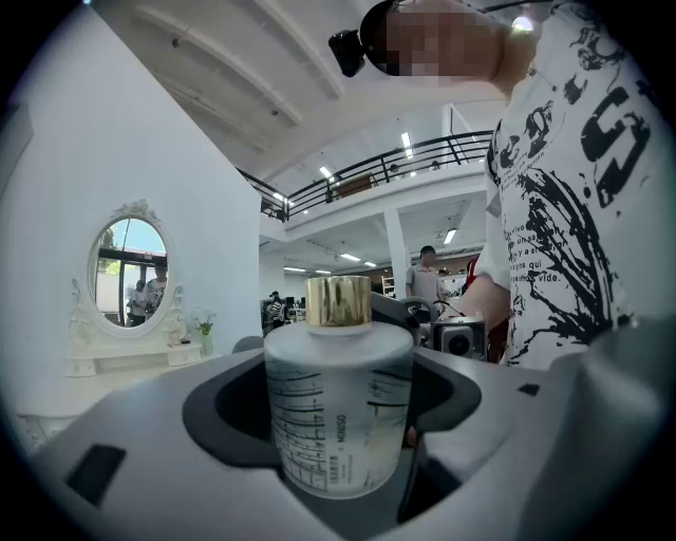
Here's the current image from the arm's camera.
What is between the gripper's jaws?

A frosted bottle with a gold cap

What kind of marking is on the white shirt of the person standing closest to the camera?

Black splatter-like graphics and lettering

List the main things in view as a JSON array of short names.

["bottle with gold cap", "oval mirror", "white dressing table", "vase with white flowers", "black railing", "person in white printed shirt", "person in the background", "ceiling lights"]

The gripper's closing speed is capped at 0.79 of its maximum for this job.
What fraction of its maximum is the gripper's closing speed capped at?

0.79 of maximum

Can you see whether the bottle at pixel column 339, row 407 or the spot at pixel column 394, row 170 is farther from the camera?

spot at pixel column 394, row 170

